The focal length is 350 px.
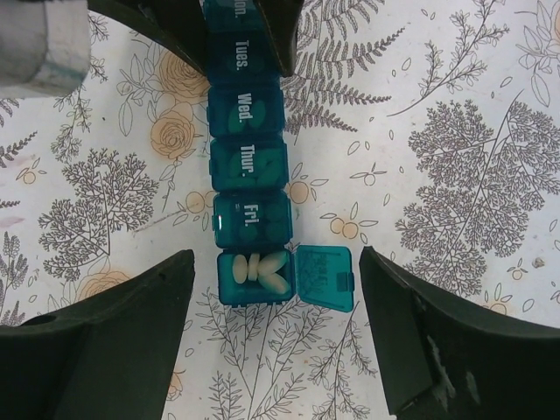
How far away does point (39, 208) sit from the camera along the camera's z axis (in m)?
0.203

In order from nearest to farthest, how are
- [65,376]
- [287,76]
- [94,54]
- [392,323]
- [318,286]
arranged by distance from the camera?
1. [65,376]
2. [392,323]
3. [318,286]
4. [287,76]
5. [94,54]

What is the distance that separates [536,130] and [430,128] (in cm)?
6.2

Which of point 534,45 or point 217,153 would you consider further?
point 534,45

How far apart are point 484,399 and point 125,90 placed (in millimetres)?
222

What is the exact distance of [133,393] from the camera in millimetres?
89

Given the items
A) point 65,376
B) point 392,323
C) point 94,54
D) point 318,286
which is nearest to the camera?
point 65,376

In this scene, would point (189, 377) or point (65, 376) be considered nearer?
point (65, 376)

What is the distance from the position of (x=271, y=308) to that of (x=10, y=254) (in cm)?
15.8

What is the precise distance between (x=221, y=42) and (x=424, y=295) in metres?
0.159

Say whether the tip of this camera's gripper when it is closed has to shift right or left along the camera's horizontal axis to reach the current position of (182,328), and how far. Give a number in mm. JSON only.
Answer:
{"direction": "left", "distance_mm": 36}

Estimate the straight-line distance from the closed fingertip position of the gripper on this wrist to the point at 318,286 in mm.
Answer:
26

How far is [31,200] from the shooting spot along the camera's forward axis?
20.3 cm

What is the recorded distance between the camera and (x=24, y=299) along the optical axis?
0.657ft

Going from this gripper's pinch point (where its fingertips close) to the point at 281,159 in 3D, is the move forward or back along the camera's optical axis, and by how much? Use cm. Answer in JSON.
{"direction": "forward", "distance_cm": 2.8}

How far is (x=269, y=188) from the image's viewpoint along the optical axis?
177mm

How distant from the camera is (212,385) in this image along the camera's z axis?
195mm

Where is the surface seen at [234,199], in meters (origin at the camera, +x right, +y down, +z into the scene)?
(-0.023, -0.008, 0.176)

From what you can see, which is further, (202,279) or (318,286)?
(202,279)

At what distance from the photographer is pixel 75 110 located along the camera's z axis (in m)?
0.205

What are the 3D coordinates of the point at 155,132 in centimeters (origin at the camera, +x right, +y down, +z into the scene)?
(-7.4, -4.8, 20.4)

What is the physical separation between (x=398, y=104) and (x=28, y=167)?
0.734ft

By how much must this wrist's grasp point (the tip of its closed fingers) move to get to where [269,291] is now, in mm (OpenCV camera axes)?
(-4, 19, 19)

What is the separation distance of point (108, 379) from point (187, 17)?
156 mm

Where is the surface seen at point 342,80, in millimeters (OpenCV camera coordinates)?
(37, -79, 203)

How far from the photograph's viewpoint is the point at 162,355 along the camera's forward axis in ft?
0.360

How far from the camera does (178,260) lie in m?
0.131
